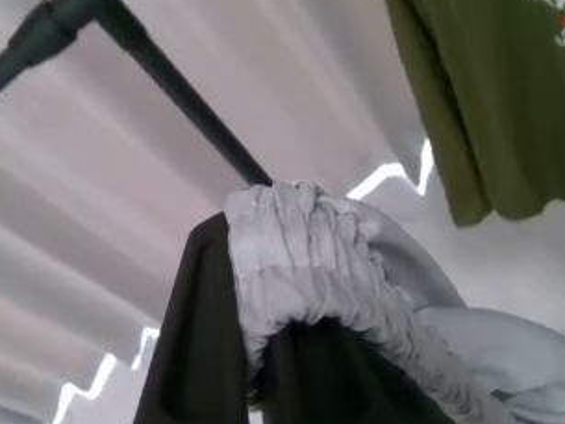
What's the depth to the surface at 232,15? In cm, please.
around 121 cm
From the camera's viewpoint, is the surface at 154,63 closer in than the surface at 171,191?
yes
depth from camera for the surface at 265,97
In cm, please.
around 136 cm
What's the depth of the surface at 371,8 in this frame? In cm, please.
around 129 cm
